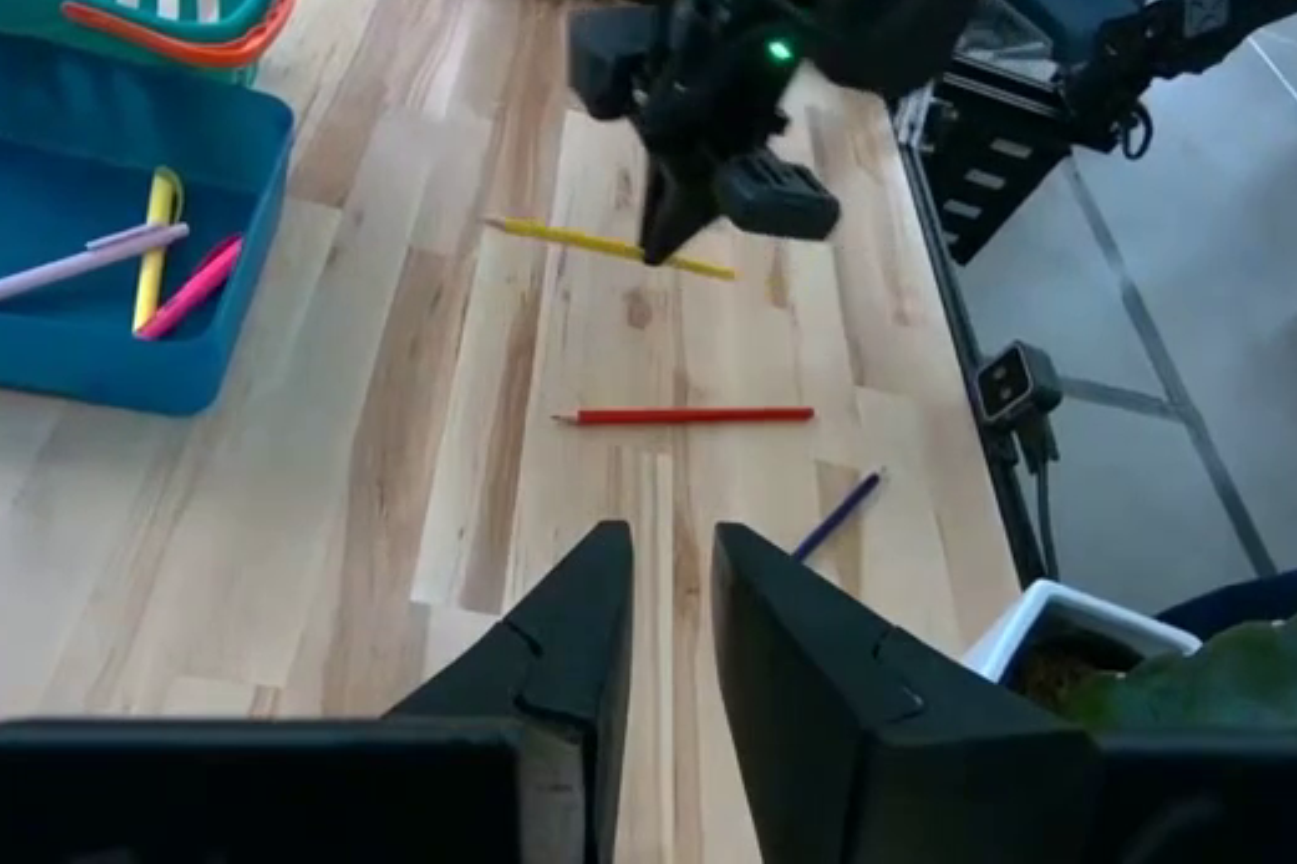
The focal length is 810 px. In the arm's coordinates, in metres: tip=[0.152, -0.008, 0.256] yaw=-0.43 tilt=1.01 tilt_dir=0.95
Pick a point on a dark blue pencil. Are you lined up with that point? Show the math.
Dark blue pencil: at (835, 519)
Going straight down, the gripper lands at: (446, 861)
Offset right in the picture ≈ 0.208 m
Offset up in the picture ≈ 0.190 m
Picture right, in the arm's axes = (cos(yaw), sin(yaw)) = (cos(-0.43), sin(-0.43)) = (0.909, -0.417)
Picture up, in the arm's axes = (-sin(yaw), cos(yaw)) = (0.417, 0.909)
Move = offset right × picture right + offset up × picture up = 0.208 × (0.909, -0.417) + 0.190 × (0.417, 0.909) = (0.268, 0.086) m
New position = tip + move = (0.152, -0.008) + (0.268, 0.086) = (0.420, 0.078) m
Length of the move = √(0.268² + 0.086²) = 0.281 m
Lined up (within 0.02 m)? 0.281 ≥ 0.02, so no
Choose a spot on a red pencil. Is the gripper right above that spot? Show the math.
Red pencil: at (685, 414)
Going straight down, the gripper lands at: (446, 861)
Offset right in the picture ≈ 0.116 m
Offset up in the picture ≈ 0.247 m
Picture right, in the arm's axes = (cos(yaw), sin(yaw)) = (cos(-0.43), sin(-0.43)) = (0.909, -0.417)
Picture up, in the arm's axes = (-sin(yaw), cos(yaw)) = (0.417, 0.909)
Move = offset right × picture right + offset up × picture up = 0.116 × (0.909, -0.417) + 0.247 × (0.417, 0.909) = (0.208, 0.176) m
New position = tip + move = (0.152, -0.008) + (0.208, 0.176) = (0.360, 0.168) m
Length of the move = √(0.208² + 0.176²) = 0.272 m
Lined up (within 0.02 m)? 0.272 ≥ 0.02, so no
